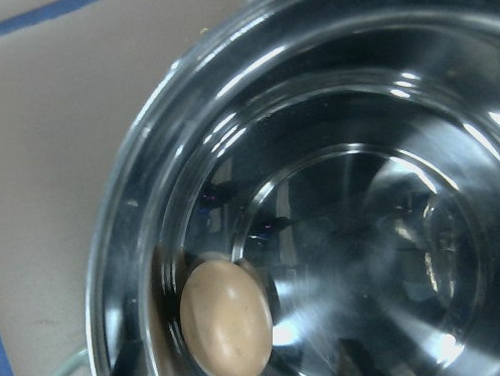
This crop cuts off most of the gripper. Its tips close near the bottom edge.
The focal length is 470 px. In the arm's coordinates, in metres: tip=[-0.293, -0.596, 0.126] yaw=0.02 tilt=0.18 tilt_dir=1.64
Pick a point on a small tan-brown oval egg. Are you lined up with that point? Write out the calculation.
Small tan-brown oval egg: at (225, 320)
Going straight down, the gripper lands at: (232, 332)
Gap right in the image ≈ -0.003 m
Gap up in the image ≈ 0.006 m
Image right, in the arm's axes = (cos(yaw), sin(yaw)) = (cos(0.02), sin(0.02)) = (1.000, 0.020)
Image up, in the arm's axes = (-sin(yaw), cos(yaw)) = (-0.020, 1.000)
Move = gap right × image right + gap up × image up = -0.003 × (1.000, 0.020) + 0.006 × (-0.020, 1.000) = (-0.003, 0.006) m
Goal = tip + move = (-0.293, -0.596) + (-0.003, 0.006) = (-0.296, -0.590) m
Length of the move = √((-0.003)² + 0.006²) = 0.007 m
Lined up (within 0.02 m)? 0.007 < 0.02, so yes
